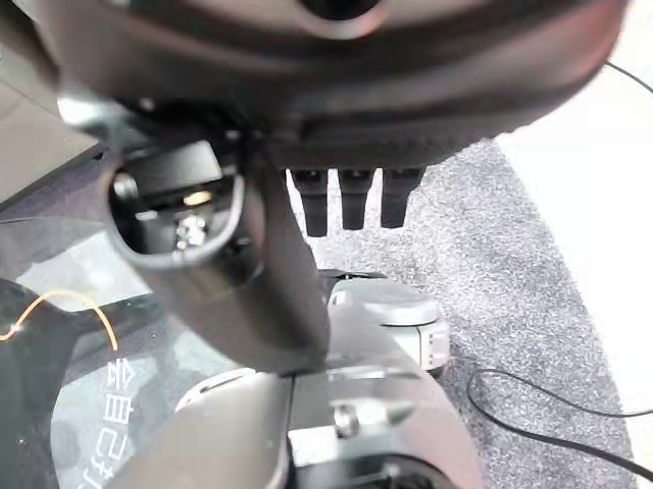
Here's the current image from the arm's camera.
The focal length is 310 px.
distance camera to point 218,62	1.8 inches
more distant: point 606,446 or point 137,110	point 606,446
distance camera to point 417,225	22.5 inches
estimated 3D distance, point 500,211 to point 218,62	24.3 inches
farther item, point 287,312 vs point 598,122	point 598,122
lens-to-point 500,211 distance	21.9 inches
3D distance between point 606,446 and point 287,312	28.0 inches
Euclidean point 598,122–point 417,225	14.9 inches
